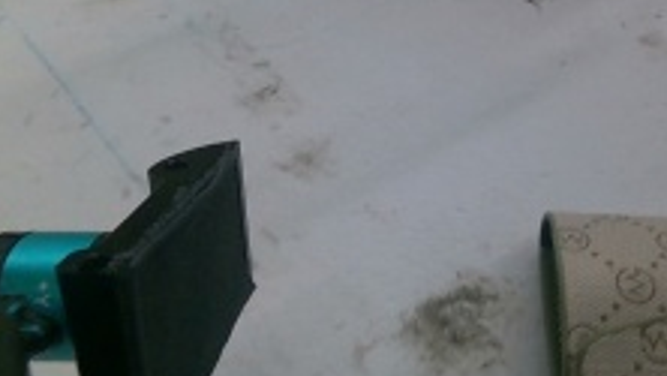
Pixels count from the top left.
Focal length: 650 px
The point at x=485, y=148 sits 21 centimetres from the camera.
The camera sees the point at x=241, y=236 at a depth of 10 centimetres.
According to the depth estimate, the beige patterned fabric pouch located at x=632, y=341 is 13 centimetres from the camera.
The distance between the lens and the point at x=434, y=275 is 18 centimetres.
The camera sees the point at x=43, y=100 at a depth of 25 centimetres.
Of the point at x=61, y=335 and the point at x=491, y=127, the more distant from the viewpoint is the point at x=491, y=127.
